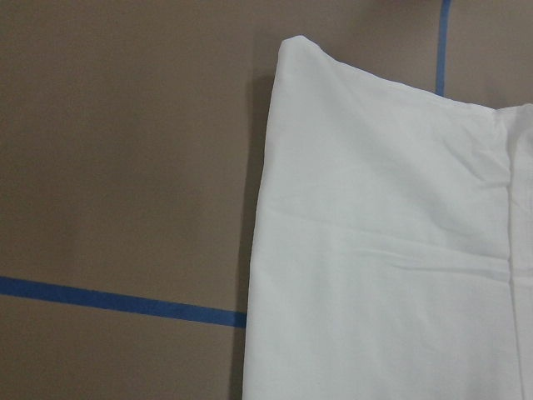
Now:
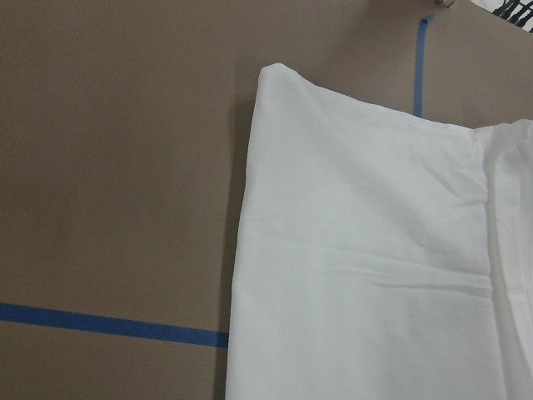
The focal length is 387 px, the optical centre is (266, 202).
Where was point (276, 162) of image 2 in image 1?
[295, 140]
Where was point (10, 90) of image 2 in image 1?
[22, 59]
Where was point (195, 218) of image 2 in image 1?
[212, 196]
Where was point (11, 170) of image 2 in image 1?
[24, 142]
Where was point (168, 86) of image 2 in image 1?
[185, 58]
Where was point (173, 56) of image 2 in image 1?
[190, 26]
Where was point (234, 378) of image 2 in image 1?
[252, 359]
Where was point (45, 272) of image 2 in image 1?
[60, 248]
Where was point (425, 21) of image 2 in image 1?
out of view
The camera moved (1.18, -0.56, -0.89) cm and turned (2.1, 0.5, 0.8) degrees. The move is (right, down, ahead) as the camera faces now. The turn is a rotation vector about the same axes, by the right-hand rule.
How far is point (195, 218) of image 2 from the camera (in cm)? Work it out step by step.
Match in image 1: (212, 196)
Lens distortion: small
Corrected for the turn = (212, 196) rotated by (-2.1, -0.5, -0.8) degrees = (209, 211)
Parallax in x = 209 - 195 = 14 px
Pixels from centre = 209 - 266 = -57 px
Depth = (focal length * move right - pixels from centre * move ahead) / parallax = (387 * 1.18 - (-57) * (-0.89)) / 14 = (456.66 - 50.73) / 14 = 405.93 / 14 = 29.0 cm
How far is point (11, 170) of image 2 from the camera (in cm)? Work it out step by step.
Match in image 1: (24, 142)
Lens distortion: small
Corrected for the turn = (24, 142) rotated by (-2.1, -0.5, -0.8) degrees = (20, 160)
Parallax in y = 160 - 170 = -10 px
Pixels from centre = 160 - 202 = -42 px
Depth = (focal length * move down - pixels from centre * move ahead) / parallax = (387 * (-0.56) - (-42) * (-0.89)) / (-10) = (-216.72 - 37.38) / (-10) = -254.1 / (-10) = 25.4 cm
